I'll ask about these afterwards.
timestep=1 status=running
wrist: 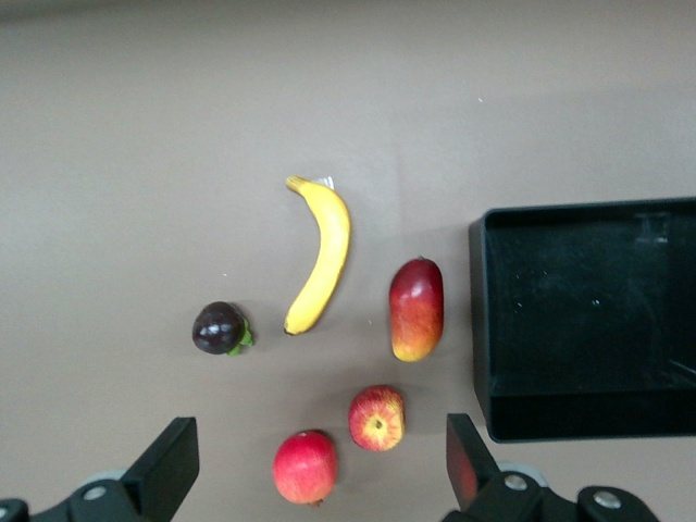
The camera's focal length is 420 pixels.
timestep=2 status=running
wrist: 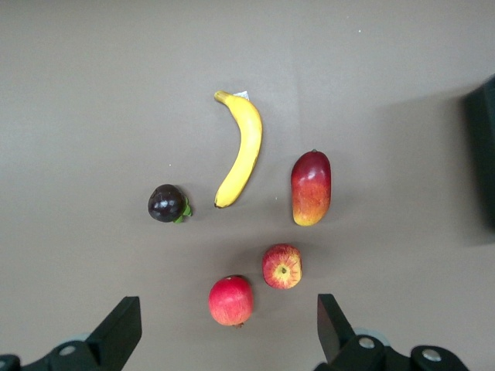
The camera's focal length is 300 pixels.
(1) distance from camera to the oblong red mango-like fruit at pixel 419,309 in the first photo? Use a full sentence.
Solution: The distance from the camera to the oblong red mango-like fruit at pixel 419,309 in the first photo is 18.4 inches.
